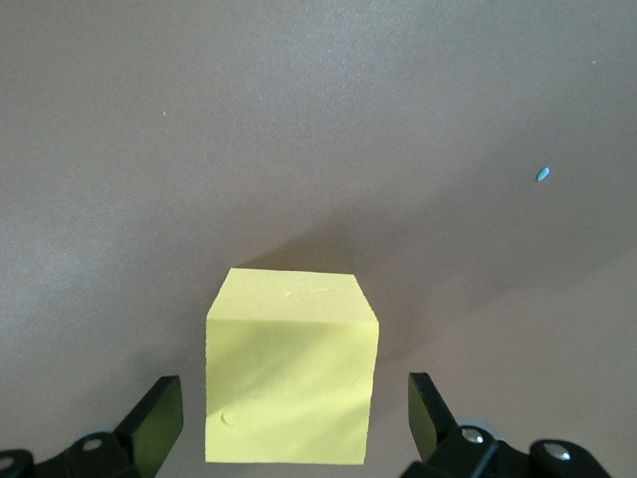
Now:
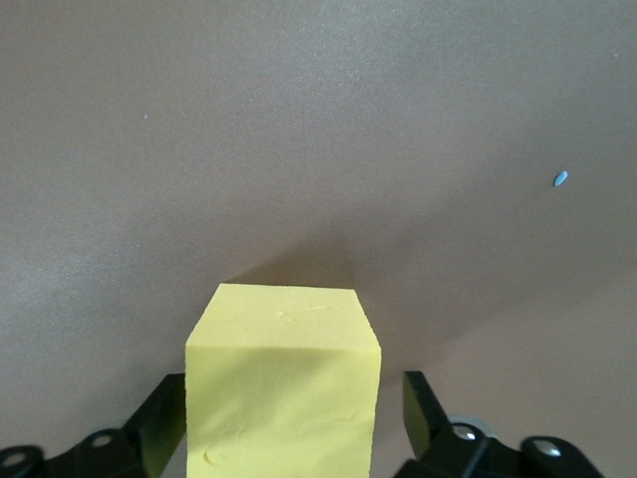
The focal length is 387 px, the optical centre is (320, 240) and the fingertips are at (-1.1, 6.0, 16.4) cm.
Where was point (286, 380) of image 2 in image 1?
[295, 350]
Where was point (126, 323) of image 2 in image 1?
[144, 304]
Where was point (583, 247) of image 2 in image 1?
[564, 237]
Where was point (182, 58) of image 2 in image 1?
[198, 60]
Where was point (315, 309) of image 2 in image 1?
[318, 290]
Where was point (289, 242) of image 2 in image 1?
[294, 230]
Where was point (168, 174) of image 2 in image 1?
[184, 167]
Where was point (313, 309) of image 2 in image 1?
[317, 290]
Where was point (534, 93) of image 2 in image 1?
[520, 96]
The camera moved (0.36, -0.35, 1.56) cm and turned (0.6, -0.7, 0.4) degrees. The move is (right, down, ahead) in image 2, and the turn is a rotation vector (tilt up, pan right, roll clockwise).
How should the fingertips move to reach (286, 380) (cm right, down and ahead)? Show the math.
In image 1: (295, 350)
Lens distortion: small
Without the rotation = (295, 350) rotated by (-0.6, 0.7, -0.4) degrees = (300, 354)
Disparity in y = 354 - 380 = -26 px
Pixels from centre = 354 - 240 = 114 px
Depth = (focal length · move down - pixels from centre · move ahead) / disparity = (387 · (-0.35) - 114 · 1.56) / (-26) = (-135.45 - 177.84) / (-26) = -313.29 / (-26) = 12.0 cm
Right of the camera = (x - centre x) · depth / focal length = (286 - 320) · 12.0 / 387 = -1.1 cm
Down from the camera = (y - centre y) · depth / focal length = (380 - 240) · 12.0 / 387 = 4.3 cm
Offset = (right, down, depth) - fingertips = (-1.1, 4.3, 12.0) - (-1.1, 6.0, 16.4) = (0.0, -1.7, -4.4) cm
Between the fingers? no
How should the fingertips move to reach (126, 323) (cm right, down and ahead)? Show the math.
In image 1: (144, 304)
Lens distortion: small
Without the rotation = (144, 304) rotated by (-0.6, 0.7, -0.4) degrees = (150, 309)
Disparity in x = 150 - 126 = 24 px
Pixels from centre = 150 - 320 = -170 px
Depth = (focal length · move right - pixels from centre · move ahead) / disparity = (387 · 0.36 - (-170) · 1.56) / 24 = (139.32 - (-265.2)) / 24 = 404.52 / 24 = 16.9 cm
Right of the camera = (x - centre x) · depth / focal length = (126 - 320) · 16.9 / 387 = -8.5 cm
Down from the camera = (y - centre y) · depth / focal length = (323 - 240) · 16.9 / 387 = 3.6 cm
Offset = (right, down, depth) - fingertips = (-8.5, 3.6, 16.9) - (-1.1, 6.0, 16.4) = (-7.4, -2.4, 0.5) cm
Between the fingers? no
